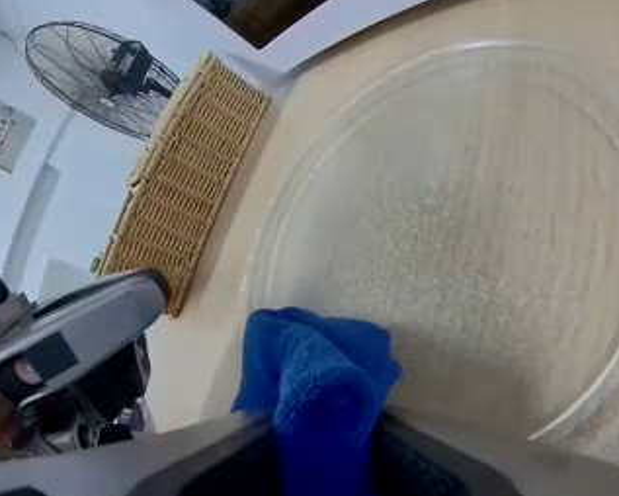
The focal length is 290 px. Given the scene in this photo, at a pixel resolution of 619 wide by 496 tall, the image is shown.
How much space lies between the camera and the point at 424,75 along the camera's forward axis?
6.71 inches

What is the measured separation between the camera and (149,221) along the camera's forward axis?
0.293 m

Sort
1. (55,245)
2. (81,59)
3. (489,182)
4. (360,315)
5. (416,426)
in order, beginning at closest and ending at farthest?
(416,426)
(489,182)
(360,315)
(81,59)
(55,245)

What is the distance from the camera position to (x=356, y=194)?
172 millimetres

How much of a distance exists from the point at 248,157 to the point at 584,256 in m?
0.326

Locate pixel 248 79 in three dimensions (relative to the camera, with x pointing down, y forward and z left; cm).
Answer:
(-22.0, 35.8, 8.0)

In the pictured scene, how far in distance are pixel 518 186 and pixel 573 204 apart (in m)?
0.023

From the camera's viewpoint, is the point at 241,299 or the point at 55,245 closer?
the point at 241,299

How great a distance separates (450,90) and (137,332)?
0.212 m

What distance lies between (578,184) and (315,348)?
0.378 feet

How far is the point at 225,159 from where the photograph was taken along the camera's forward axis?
0.340 metres

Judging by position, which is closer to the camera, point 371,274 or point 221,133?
point 371,274

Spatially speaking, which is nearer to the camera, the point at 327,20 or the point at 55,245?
the point at 327,20

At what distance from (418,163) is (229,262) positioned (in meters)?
0.188

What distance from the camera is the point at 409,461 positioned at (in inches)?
2.69

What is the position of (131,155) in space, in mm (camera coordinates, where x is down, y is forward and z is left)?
(-766, 2196, 1445)

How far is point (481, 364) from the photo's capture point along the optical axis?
9.0 centimetres

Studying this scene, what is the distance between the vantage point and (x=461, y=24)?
165mm

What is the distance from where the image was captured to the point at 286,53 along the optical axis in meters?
0.296

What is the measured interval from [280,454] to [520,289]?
0.099m

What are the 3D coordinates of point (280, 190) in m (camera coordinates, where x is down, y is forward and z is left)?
(-0.046, 0.233, 0.023)

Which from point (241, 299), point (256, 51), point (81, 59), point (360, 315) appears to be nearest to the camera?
point (360, 315)

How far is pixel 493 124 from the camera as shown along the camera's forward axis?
122mm
